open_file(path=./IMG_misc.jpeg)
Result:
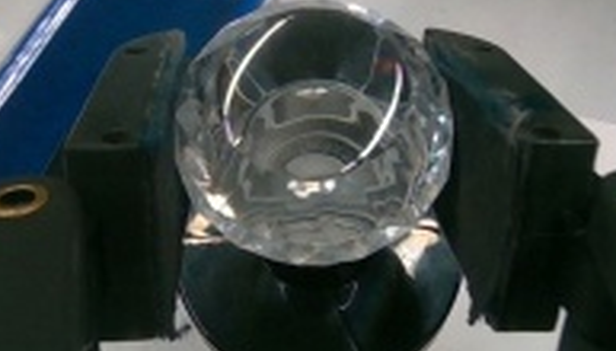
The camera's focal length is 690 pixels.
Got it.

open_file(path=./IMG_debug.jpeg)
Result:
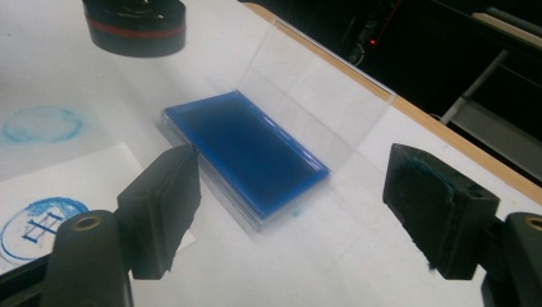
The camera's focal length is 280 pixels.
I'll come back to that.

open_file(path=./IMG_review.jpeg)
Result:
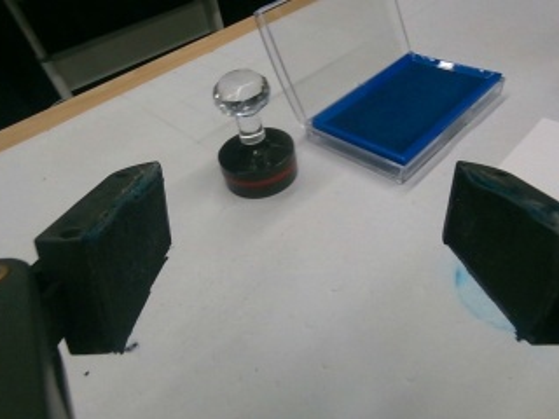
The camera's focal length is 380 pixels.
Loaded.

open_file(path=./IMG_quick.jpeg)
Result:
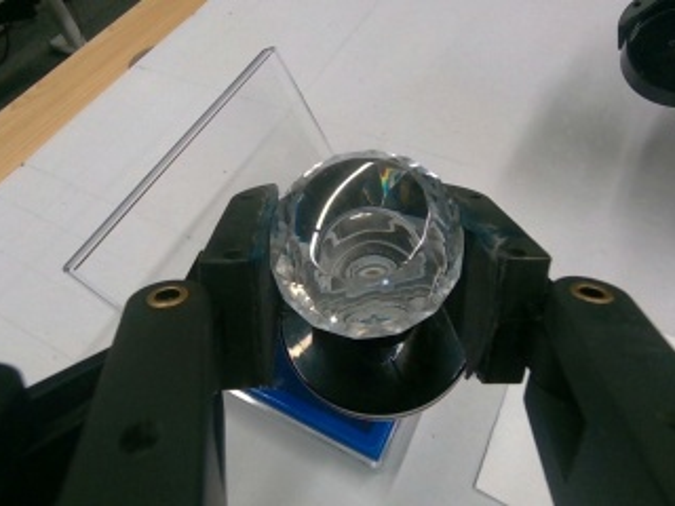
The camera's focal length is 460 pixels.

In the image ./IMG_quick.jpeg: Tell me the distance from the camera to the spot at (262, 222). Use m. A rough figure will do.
0.10 m.
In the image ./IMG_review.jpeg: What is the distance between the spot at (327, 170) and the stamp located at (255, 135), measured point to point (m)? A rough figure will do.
0.06 m.
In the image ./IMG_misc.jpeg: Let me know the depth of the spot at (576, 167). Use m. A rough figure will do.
0.08 m.
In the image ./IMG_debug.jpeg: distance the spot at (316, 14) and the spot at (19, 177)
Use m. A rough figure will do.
1.47 m.
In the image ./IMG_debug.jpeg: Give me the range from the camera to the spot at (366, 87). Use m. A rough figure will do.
0.23 m.
